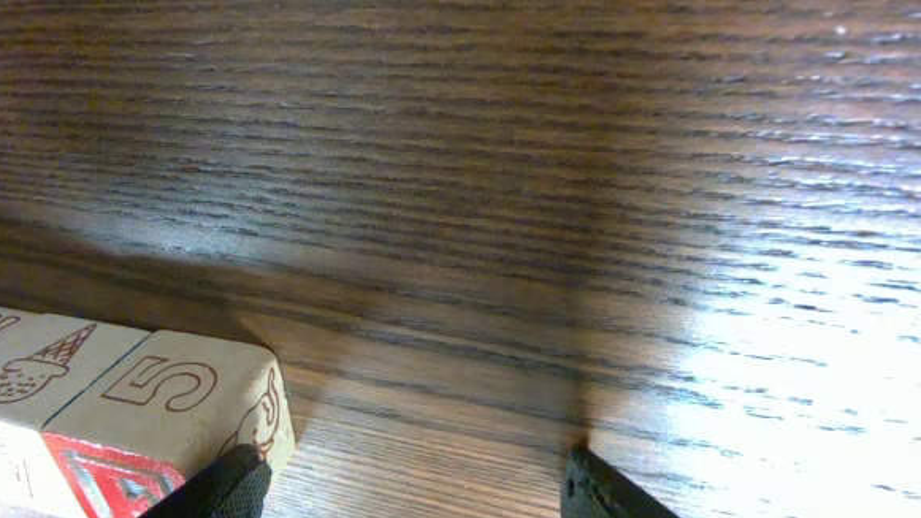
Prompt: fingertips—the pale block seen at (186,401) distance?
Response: About 4.2 centimeters from the pale block seen at (186,401).

